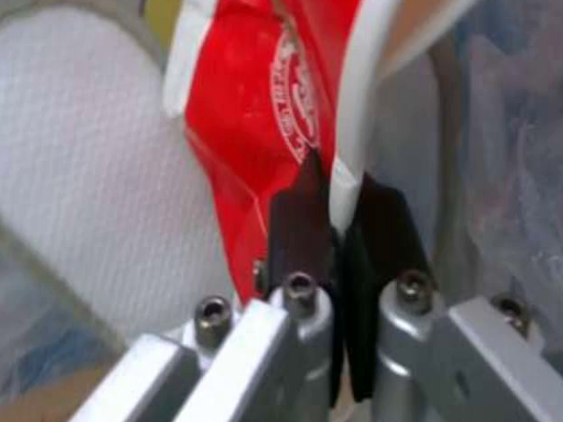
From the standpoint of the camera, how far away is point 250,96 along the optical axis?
15.2 cm

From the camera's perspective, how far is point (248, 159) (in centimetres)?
15.8

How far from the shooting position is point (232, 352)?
7.5 cm

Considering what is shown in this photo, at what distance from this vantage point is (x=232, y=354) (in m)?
0.07

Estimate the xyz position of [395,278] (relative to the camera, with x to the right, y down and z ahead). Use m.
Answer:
(0.025, 0.011, 0.097)

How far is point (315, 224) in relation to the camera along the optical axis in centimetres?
11.0

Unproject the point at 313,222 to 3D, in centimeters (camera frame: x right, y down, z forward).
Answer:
(0.8, 0.2, 11.1)

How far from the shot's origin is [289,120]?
0.474 feet

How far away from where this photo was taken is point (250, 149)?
15.5 cm

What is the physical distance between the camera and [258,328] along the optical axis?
0.08 metres

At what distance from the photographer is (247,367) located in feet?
0.24
